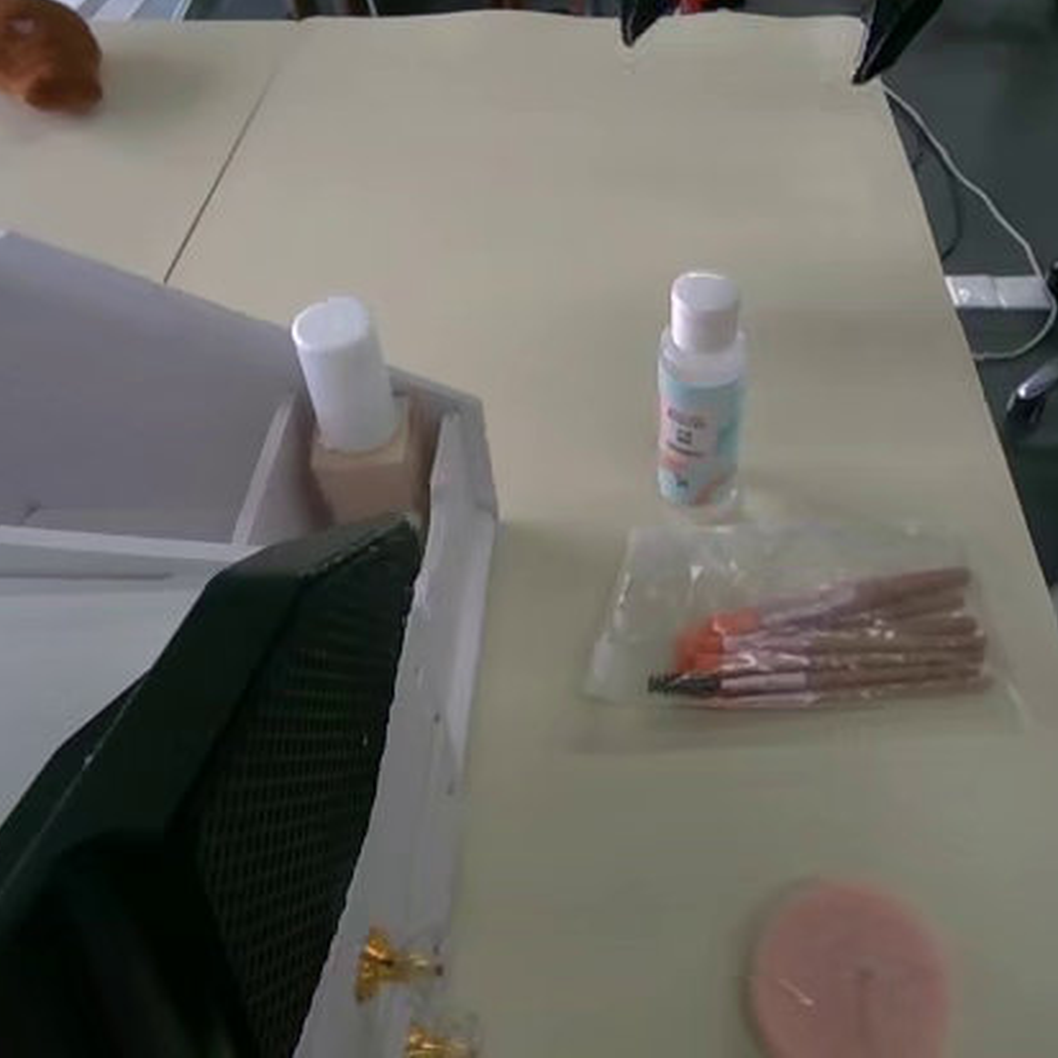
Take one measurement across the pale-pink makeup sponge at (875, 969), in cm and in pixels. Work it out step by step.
Real span ≈ 5.3 cm
Endpoints: (751, 969), (944, 969)
Span in the image = 944 - 751 = 193 px
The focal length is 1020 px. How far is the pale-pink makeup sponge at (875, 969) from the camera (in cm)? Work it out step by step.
Distance = focal length × real span / span in the image = 1020 × 5.3 / 193 = 28.0 cm
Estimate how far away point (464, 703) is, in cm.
32.4
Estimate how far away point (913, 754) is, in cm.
32.8
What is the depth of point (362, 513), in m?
0.326
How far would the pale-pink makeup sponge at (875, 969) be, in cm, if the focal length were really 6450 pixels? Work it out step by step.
Distance = focal length × real span / span in the image = 6450 × 5.3 / 193 = 177.1 cm
